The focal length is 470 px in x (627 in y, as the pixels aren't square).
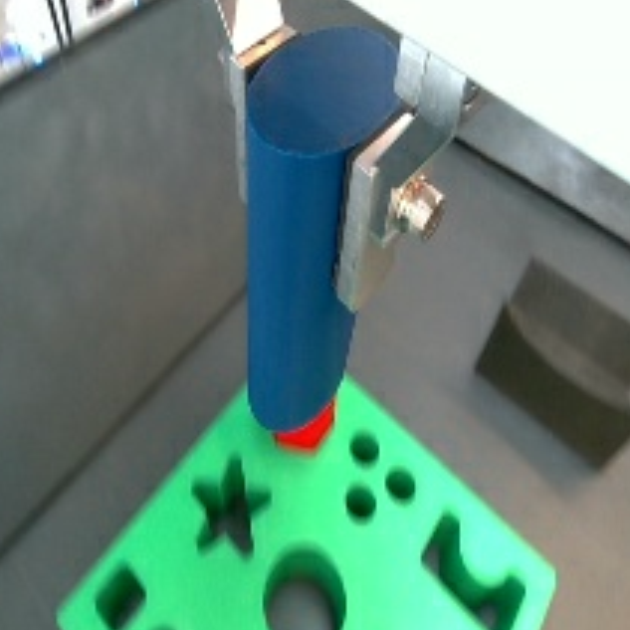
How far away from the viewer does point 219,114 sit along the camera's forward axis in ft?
1.481

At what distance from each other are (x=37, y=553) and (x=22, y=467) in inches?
2.00

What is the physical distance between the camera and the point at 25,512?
0.344 metres

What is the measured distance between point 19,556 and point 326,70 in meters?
0.361

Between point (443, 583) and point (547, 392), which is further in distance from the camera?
point (547, 392)

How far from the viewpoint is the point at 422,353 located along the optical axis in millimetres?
455

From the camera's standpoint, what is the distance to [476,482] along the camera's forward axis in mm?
396

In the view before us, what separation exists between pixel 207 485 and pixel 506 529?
20.8 centimetres

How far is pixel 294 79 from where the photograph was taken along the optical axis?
12.6cm

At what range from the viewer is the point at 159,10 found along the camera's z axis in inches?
16.29

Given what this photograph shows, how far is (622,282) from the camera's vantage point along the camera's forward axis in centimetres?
51.8

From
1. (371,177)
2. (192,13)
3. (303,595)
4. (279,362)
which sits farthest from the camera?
(192,13)

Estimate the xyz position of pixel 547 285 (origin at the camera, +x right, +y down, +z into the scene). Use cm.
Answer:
(22.6, -2.2, 47.0)

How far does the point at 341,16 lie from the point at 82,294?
37.6cm

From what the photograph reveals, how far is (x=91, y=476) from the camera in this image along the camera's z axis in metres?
0.371

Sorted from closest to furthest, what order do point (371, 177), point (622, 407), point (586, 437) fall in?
point (371, 177) < point (622, 407) < point (586, 437)

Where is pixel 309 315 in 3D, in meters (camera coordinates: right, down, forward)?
(-0.002, 0.000, 0.150)

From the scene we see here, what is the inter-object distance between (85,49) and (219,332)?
0.710 feet

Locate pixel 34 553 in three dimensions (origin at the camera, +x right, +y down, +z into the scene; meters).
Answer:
(-0.214, 0.137, 0.338)

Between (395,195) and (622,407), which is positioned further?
(622,407)

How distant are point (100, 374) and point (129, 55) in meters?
0.209

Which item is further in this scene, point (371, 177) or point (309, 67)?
point (309, 67)

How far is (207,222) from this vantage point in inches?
17.49
